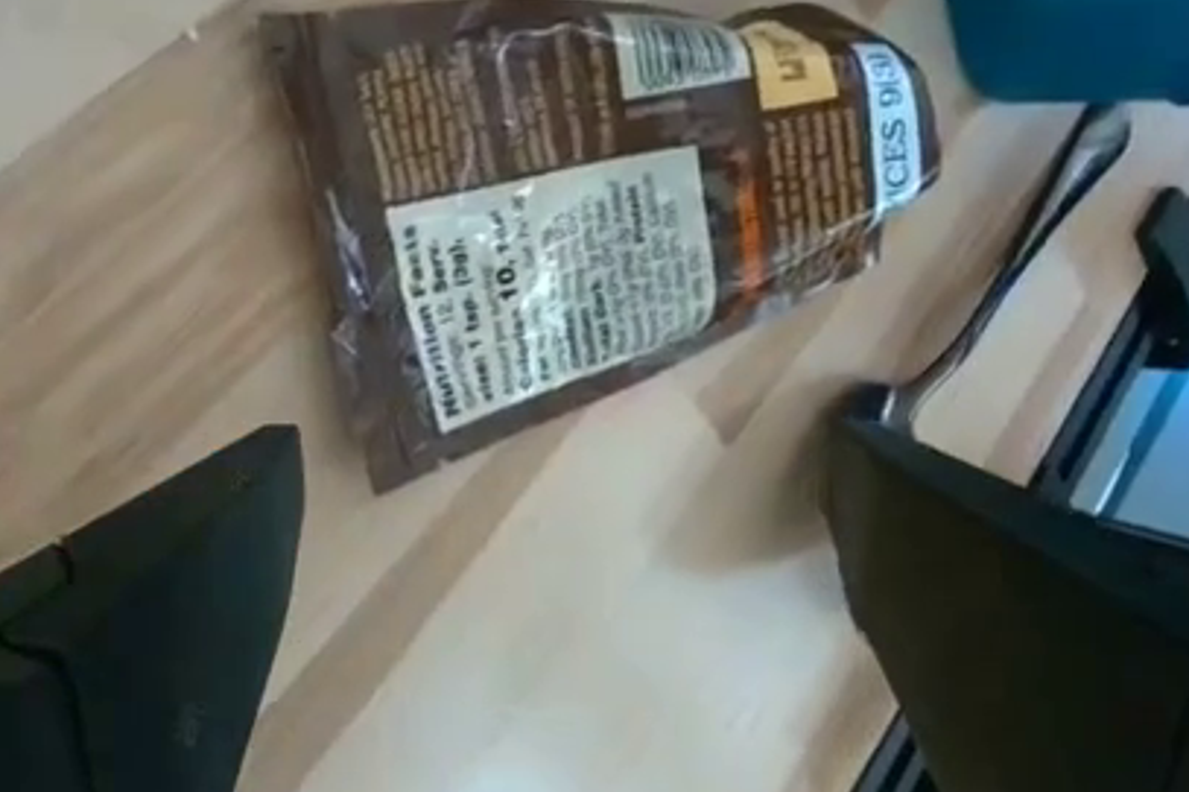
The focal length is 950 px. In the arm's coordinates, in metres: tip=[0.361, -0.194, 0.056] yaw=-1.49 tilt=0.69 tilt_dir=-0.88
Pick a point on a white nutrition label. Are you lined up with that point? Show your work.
White nutrition label: at (556, 264)
Where the gripper would land, going straight down: (357, 423)
Gap right in the picture ≈ 0.039 m
Gap up in the picture ≈ 0.027 m
Picture right, in the arm's axes = (cos(yaw), sin(yaw)) = (cos(-1.49), sin(-1.49)) = (0.081, -0.997)
Picture up, in the arm's axes = (-sin(yaw), cos(yaw)) = (0.997, 0.081)
Move = gap right * picture right + gap up * picture up = 0.039 * (0.081, -0.997) + 0.027 * (0.997, 0.081) = (0.030, -0.037) m
Target = tip + move = (0.361, -0.194) + (0.030, -0.037) = (0.391, -0.231) m
Distance to move = sqrt(0.030^2 + (-0.037)^2) = 0.048 m
Lined up (within 0.02 m)? 0.048 >= 0.02, so no
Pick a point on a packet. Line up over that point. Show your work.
Packet: at (609, 173)
Where the gripper would land, going straight down: (357, 423)
Gap right in the picture ≈ 0.047 m
Gap up in the picture ≈ 0.044 m
Picture right, in the arm's axes = (cos(yaw), sin(yaw)) = (cos(-1.49), sin(-1.49)) = (0.081, -0.997)
Picture up, in the arm's axes = (-sin(yaw), cos(yaw)) = (0.997, 0.081)
Move = gap right * picture right + gap up * picture up = 0.047 * (0.081, -0.997) + 0.044 * (0.997, 0.081) = (0.048, -0.043) m
Target = tip + move = (0.361, -0.194) + (0.048, -0.043) = (0.409, -0.237) m
Distance to move = sqrt(0.048^2 + (-0.043)^2) = 0.064 m
Lined up to begin with (within 0.02 m)? 0.064 >= 0.02, so no
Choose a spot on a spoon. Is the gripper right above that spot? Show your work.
Spoon: at (1102, 132)
Where the gripper would land, going straight down: (357, 423)
Gap right in the picture ≈ 0.243 m
Gap up in the picture ≈ 0.074 m
Picture right, in the arm's axes = (cos(yaw), sin(yaw)) = (cos(-1.49), sin(-1.49)) = (0.081, -0.997)
Picture up, in the arm's axes = (-sin(yaw), cos(yaw)) = (0.997, 0.081)
Move = gap right * picture right + gap up * picture up = 0.243 * (0.081, -0.997) + 0.074 * (0.997, 0.081) = (0.093, -0.236) m
Target = tip + move = (0.361, -0.194) + (0.093, -0.236) = (0.454, -0.430) m
Distance to move = sqrt(0.093^2 + (-0.236)^2) = 0.254 m
Lined up (within 0.02 m)? 0.254 >= 0.02, so no
